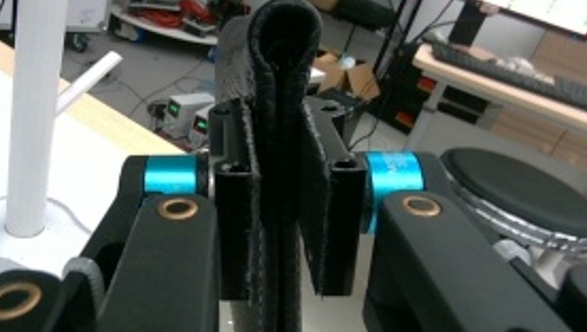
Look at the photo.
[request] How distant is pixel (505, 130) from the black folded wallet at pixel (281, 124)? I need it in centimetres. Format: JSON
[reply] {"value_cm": 194.7}
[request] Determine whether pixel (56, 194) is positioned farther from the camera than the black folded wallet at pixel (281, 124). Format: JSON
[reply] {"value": true}
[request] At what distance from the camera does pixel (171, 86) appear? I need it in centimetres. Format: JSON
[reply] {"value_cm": 220.1}
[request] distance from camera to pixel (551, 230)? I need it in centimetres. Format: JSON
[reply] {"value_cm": 85.8}
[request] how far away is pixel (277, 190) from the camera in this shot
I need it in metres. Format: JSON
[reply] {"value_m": 0.104}
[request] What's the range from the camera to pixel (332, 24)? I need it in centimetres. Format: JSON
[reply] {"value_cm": 303.4}
